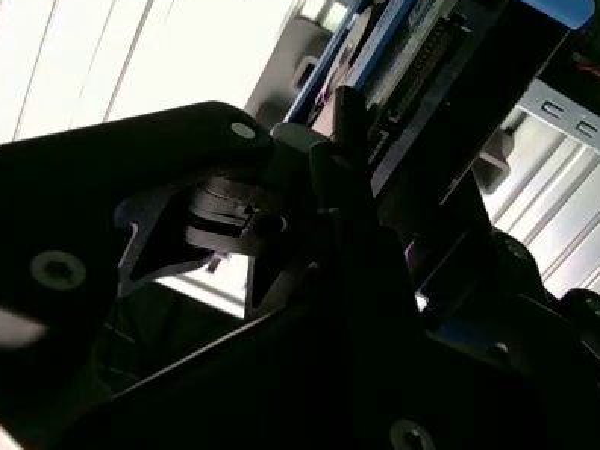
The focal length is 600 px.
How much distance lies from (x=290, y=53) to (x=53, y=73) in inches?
7.55

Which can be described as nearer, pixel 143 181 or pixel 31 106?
pixel 143 181

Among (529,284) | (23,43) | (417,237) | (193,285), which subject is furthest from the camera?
(193,285)

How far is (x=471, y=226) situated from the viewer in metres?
0.129

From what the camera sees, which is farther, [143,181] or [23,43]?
[23,43]

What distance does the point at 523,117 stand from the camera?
1.524 feet

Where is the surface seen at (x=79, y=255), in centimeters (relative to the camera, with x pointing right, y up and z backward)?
(-2.6, -0.4, -7.5)

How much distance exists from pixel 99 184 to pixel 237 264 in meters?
0.495

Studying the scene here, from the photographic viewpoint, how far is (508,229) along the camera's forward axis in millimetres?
523

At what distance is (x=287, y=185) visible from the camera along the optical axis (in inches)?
4.40

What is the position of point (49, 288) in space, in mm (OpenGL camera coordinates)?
(-28, -7, -70)

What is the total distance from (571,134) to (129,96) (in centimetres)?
34.6

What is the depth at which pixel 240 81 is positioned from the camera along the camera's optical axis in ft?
1.558

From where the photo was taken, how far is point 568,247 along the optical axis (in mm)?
526

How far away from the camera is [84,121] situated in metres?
0.510

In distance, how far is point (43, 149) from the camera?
3.40 inches

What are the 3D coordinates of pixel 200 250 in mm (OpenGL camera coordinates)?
(-17, -4, -108)

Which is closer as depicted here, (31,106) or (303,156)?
(303,156)

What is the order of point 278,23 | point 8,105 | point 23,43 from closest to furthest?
point 278,23 < point 23,43 < point 8,105

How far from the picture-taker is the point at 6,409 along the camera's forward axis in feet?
0.222

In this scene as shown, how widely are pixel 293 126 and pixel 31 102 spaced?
442mm

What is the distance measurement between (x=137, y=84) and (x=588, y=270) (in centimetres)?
43.0

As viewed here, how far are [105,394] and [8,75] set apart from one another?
1.611 ft
